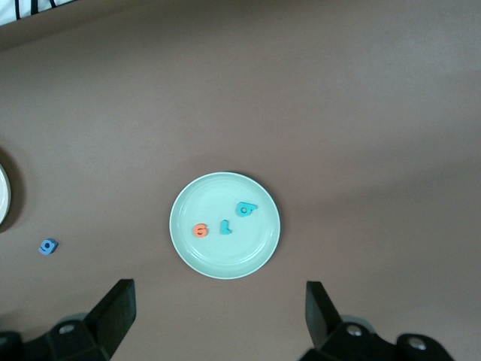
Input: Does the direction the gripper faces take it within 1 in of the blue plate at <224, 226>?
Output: No
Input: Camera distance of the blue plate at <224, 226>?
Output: 21 in or so.
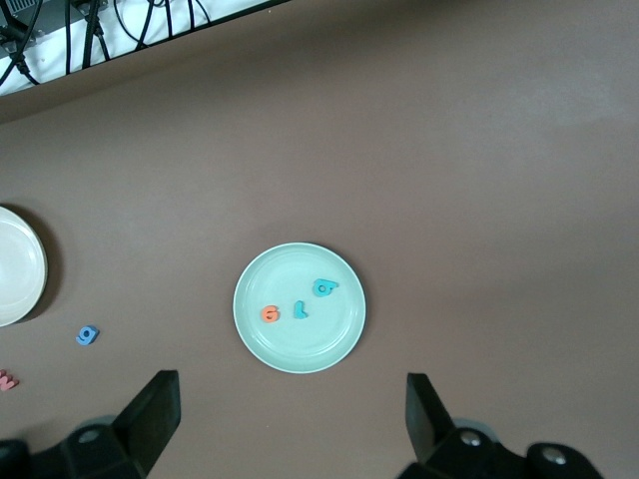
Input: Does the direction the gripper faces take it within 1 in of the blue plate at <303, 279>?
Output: No
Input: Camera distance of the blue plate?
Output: 23 in or so.
